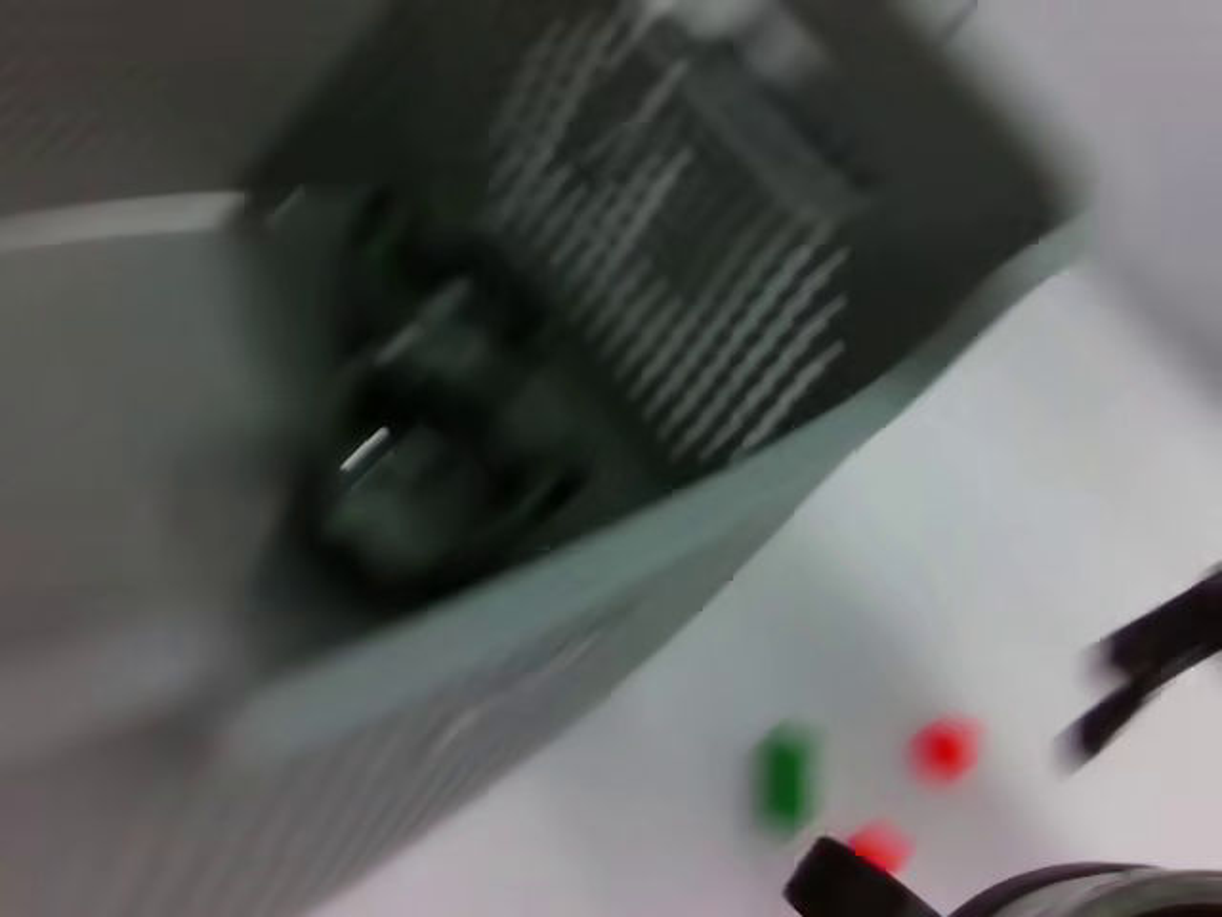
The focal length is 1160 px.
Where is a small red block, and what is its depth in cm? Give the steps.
Position in the image: (944, 749)
Edges: (944, 719), (944, 784)
Size in pixels = 784 − 719 = 65 px
Physical size ≈ 2.4 cm
Distance from the camera = focal length × physical size ÷ size in pixels = 1160 × 2.4 ÷ 65 = 42.8 cm
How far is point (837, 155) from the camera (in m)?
0.380
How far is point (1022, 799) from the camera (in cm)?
44.3
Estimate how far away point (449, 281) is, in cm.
45.2
